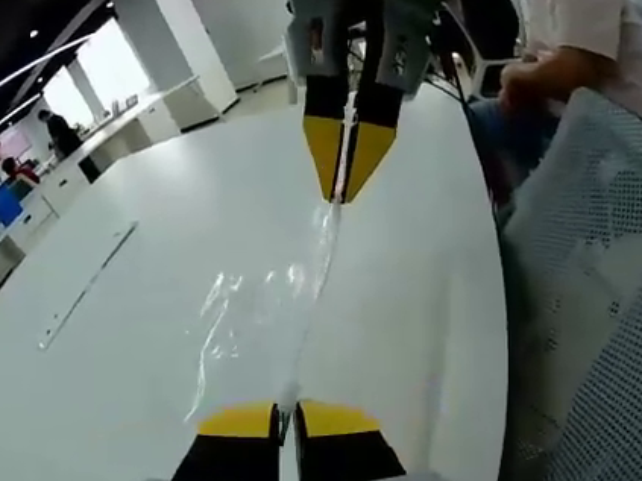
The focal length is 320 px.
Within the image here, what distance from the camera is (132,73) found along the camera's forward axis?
4214 millimetres

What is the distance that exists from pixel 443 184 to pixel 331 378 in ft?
0.846

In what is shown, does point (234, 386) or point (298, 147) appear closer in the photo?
point (234, 386)

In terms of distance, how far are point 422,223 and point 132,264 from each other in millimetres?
419

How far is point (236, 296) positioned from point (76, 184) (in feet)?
8.213

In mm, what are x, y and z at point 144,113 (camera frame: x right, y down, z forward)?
(-1801, -1371, 2804)

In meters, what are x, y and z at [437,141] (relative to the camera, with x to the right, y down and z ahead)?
(0.176, -0.145, 0.438)

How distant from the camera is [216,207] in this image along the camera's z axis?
19.00 inches

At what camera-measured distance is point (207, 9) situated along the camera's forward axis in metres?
3.890

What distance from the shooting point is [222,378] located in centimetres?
25.1

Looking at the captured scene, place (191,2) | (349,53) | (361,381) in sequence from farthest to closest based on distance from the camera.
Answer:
(191,2) > (361,381) > (349,53)

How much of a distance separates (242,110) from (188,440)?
4229mm

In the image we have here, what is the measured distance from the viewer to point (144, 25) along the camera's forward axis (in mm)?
3258

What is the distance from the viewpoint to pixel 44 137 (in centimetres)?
439.8

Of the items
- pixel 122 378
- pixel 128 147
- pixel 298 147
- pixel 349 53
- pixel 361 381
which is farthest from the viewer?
pixel 128 147

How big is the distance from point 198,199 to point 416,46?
0.464 meters

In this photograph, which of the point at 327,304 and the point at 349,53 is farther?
the point at 327,304

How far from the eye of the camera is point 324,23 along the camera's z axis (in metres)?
0.141

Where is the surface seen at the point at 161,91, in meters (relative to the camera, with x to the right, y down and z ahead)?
(-2.217, -2.182, 3.839)

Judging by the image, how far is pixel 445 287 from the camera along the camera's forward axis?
0.851 ft

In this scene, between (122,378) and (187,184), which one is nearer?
(122,378)

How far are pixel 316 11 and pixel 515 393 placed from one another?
27.6cm

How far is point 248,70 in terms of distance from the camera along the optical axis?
4.541 meters
